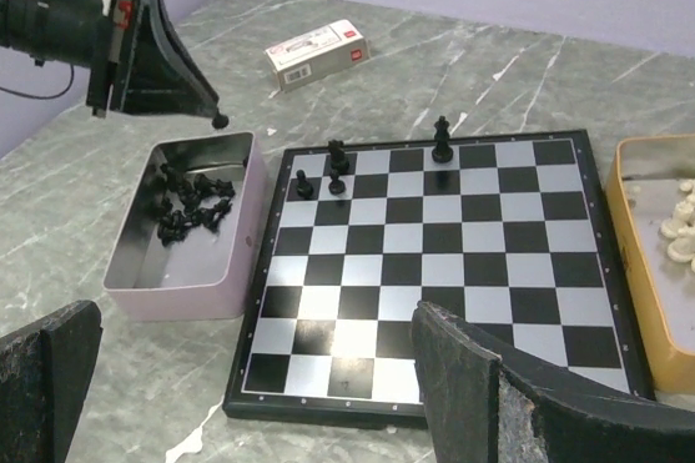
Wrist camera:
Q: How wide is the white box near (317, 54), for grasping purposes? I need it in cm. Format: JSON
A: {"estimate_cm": 5.8}
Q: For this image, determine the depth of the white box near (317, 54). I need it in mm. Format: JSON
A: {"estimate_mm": 635}
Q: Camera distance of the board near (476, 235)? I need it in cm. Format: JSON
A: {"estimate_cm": 43.7}
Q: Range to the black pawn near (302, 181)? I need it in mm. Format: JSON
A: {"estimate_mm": 515}
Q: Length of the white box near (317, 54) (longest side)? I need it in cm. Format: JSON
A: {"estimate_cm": 11.3}
